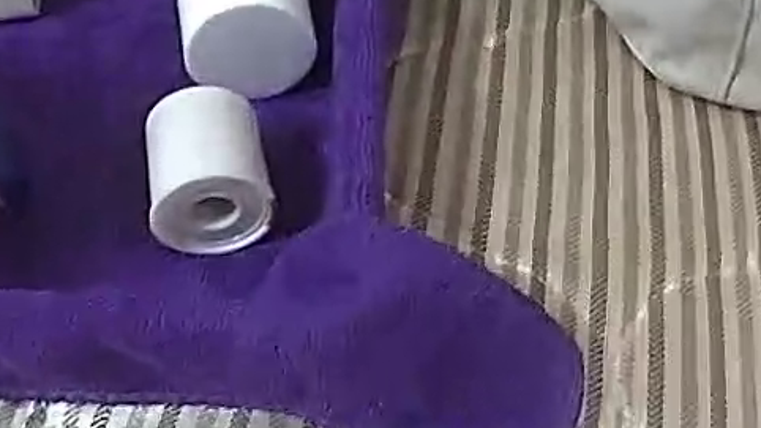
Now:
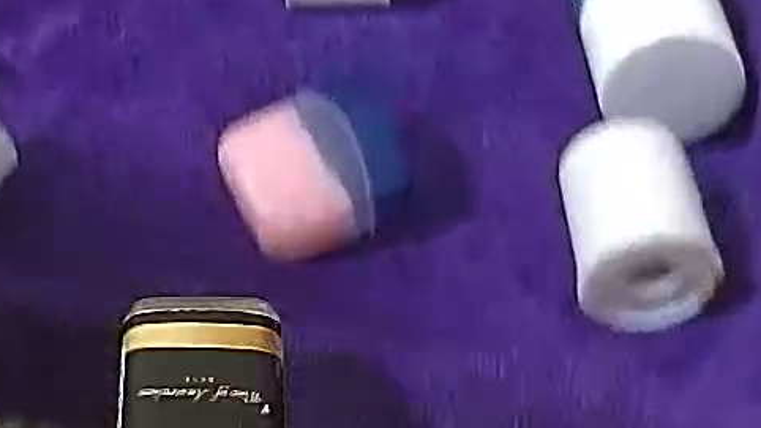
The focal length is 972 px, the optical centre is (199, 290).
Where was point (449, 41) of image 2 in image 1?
[84, 38]
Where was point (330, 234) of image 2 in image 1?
out of view
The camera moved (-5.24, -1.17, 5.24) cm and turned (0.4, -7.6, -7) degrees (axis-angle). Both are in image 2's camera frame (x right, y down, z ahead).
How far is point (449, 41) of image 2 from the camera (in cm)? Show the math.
In image 1: (84, 38)
Lens distortion: too large to triangulate
Depth by eye ≈ 24.1 cm
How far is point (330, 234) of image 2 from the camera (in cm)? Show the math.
In image 1: out of view, so can't triangulate
Depth by eye ≈ 20.0 cm
